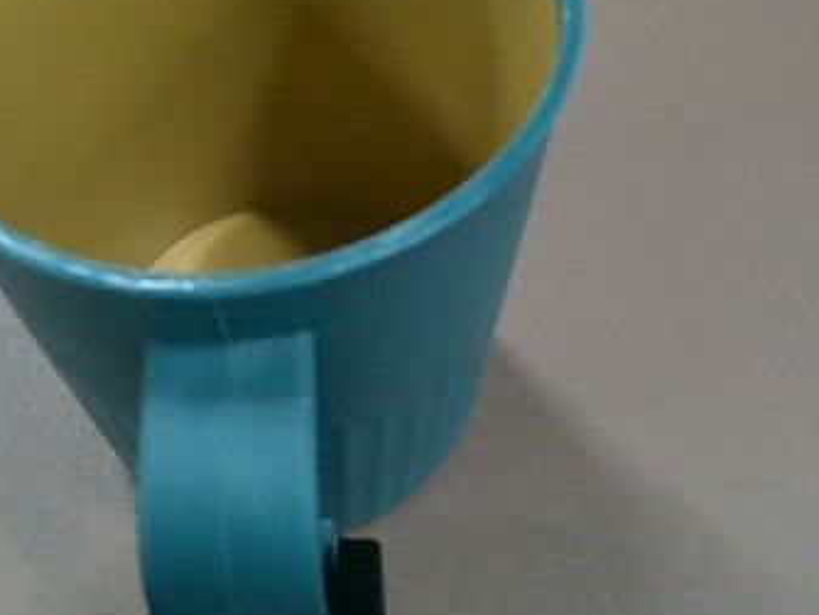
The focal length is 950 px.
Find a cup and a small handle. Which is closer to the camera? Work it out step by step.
Cup: at (229, 57), depth ~ 17.5 cm
Small handle: at (236, 535), depth ~ 10.4 cm
Comparison: 10.4 < 17.5
Closer to the camera: small handle
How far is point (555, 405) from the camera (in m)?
0.188
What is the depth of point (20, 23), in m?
0.145
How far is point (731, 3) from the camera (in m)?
0.253
